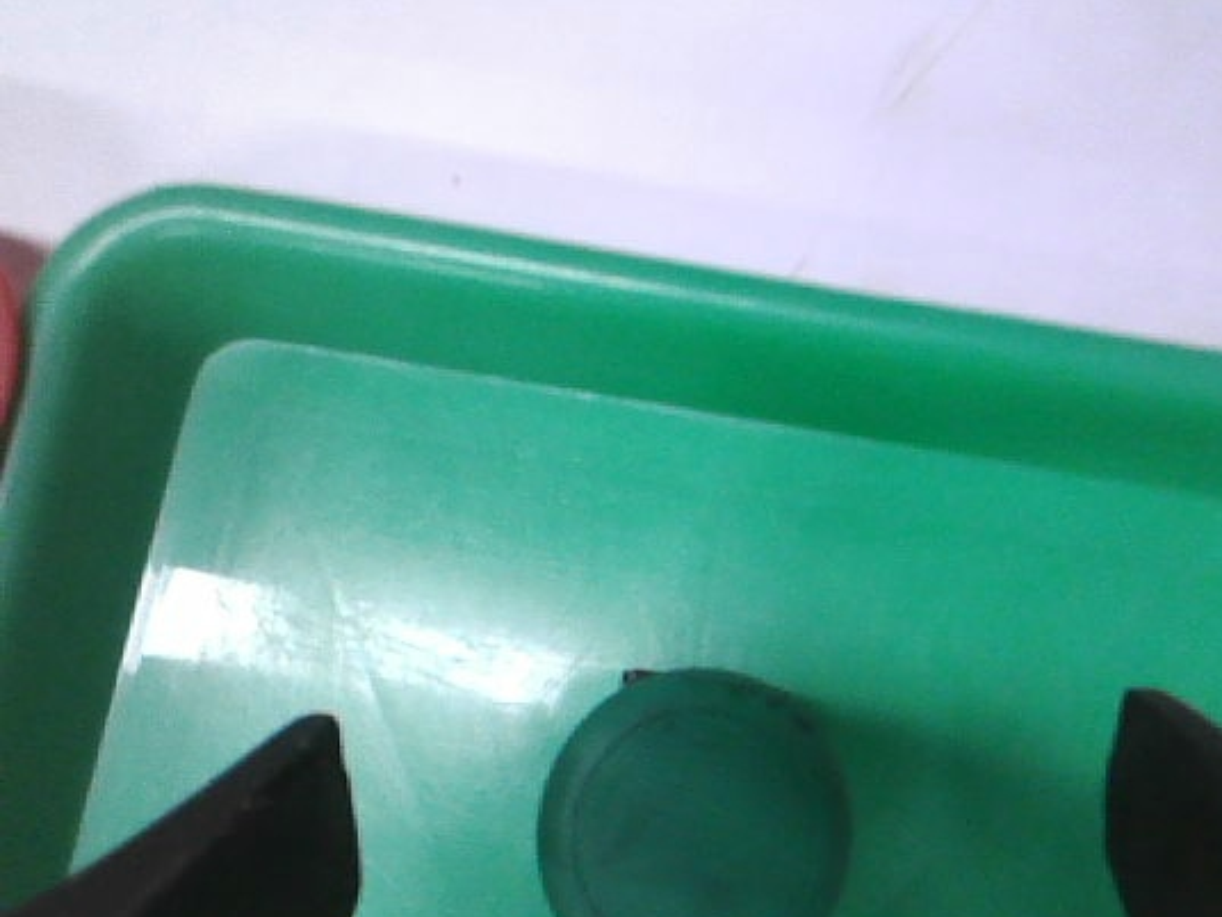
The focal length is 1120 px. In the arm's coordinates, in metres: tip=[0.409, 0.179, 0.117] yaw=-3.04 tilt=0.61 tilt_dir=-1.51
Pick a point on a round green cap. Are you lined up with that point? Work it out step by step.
Round green cap: pixel (696, 833)
Spot straight below the gripper: (745, 787)
Gap right in the picture: about -0.007 m
Gap up in the picture: about -0.005 m
Picture right, in the arm's axes = (cos(yaw), sin(yaw)) = (cos(-3.04), sin(-3.04)) = (-0.995, -0.101)
Picture up, in the arm's axes = (-sin(yaw), cos(yaw)) = (0.101, -0.995)
Move = gap right * picture right + gap up * picture up = -0.007 * (-0.995, -0.101) + (-0.005) * (0.101, -0.995) = (0.006, 0.006) m
Target = tip + move = (0.409, 0.179) + (0.006, 0.006) = (0.415, 0.185) m
Distance to move = sqrt(0.006^2 + 0.006^2) = 0.008 m
Lined up (within 0.02 m)? 0.008 < 0.02, so yes
